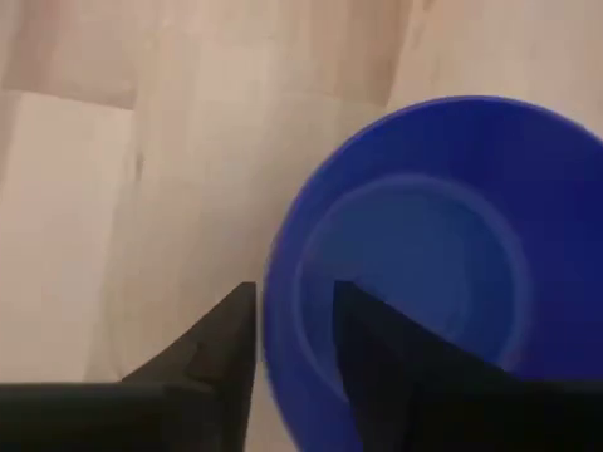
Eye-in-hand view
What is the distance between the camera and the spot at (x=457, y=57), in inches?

6.6 inches.

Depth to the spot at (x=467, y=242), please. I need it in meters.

0.151 meters.

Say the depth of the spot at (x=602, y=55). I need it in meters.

0.180 meters.

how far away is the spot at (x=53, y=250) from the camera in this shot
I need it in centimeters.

13.7 centimeters.

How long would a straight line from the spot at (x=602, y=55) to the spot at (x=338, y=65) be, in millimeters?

111 millimeters.

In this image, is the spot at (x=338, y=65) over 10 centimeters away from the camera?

Yes.

